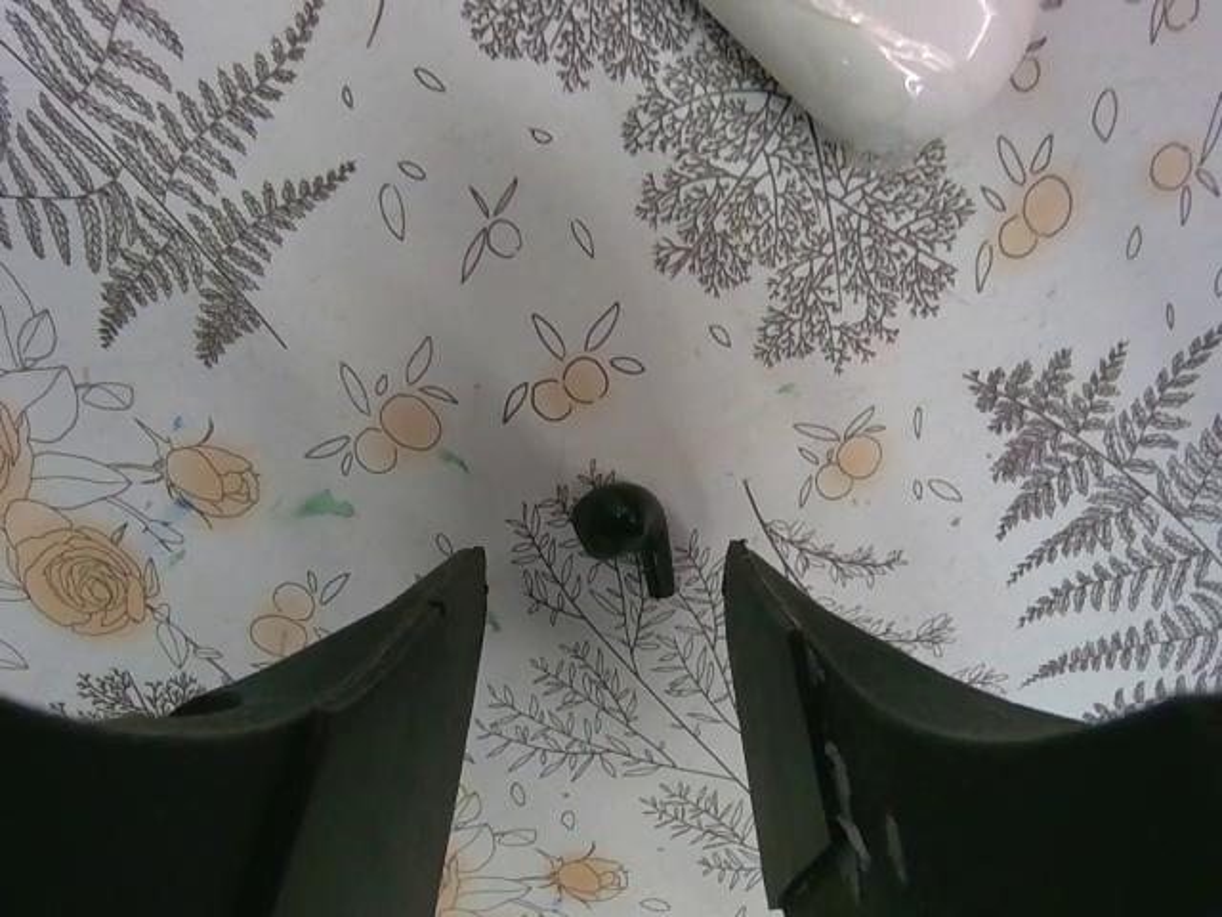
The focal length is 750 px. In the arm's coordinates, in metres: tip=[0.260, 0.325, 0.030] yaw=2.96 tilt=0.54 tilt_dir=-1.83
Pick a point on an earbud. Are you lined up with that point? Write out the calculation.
Earbud: pixel (617, 516)
Spot straight below the gripper: (603, 551)
Offset right in the image ≈ 0.003 m
Offset up in the image ≈ 0.008 m
Image right, in the arm's axes = (cos(yaw), sin(yaw)) = (cos(2.96), sin(2.96)) = (-0.984, 0.181)
Image up, in the arm's axes = (-sin(yaw), cos(yaw)) = (-0.181, -0.984)
Move = offset right · image right + offset up · image up = 0.003 · (-0.984, 0.181) + 0.008 · (-0.181, -0.984) = (-0.004, -0.007) m
Target = tip + move = (0.260, 0.325) + (-0.004, -0.007) = (0.256, 0.318) m
Length of the move = √((-0.004)² + (-0.007)²) = 0.008 m
Lined up (within 0.02 m)? 0.008 < 0.02, so yes
